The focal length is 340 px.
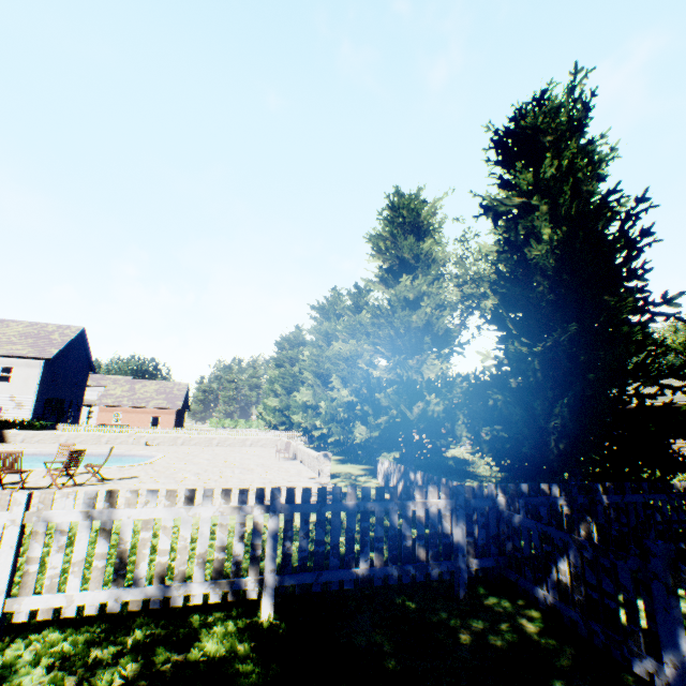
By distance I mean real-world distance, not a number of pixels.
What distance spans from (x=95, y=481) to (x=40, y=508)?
9568mm

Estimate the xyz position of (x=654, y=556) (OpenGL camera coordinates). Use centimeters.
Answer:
(277, -190, -305)

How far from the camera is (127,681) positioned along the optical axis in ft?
9.81

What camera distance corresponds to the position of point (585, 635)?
3744mm

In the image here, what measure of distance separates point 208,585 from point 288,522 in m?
1.08

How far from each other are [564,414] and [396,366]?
7.65m

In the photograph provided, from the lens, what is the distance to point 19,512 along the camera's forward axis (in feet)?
11.7

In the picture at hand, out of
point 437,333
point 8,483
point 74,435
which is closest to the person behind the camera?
point 8,483

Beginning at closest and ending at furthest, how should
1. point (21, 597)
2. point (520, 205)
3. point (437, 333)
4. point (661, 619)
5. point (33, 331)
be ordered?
1. point (661, 619)
2. point (21, 597)
3. point (520, 205)
4. point (437, 333)
5. point (33, 331)

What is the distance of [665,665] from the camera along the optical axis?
2.91 meters

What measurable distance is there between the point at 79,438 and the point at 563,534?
1165 inches

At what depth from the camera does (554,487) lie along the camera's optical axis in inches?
221

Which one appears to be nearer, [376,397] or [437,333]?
[376,397]

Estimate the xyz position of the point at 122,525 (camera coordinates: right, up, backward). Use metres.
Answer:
(-2.48, -2.06, -3.87)

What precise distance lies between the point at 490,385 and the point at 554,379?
1.47 m

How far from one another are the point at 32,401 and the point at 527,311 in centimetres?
3975

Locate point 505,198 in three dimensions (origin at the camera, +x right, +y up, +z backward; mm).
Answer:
(4942, 4387, -10438)

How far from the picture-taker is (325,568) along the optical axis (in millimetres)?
5359

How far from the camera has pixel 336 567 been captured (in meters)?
4.41

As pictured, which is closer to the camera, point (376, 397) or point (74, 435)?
point (376, 397)

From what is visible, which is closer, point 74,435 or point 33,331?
point 74,435

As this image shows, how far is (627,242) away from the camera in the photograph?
893 cm

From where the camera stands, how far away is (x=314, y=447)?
31.3 m
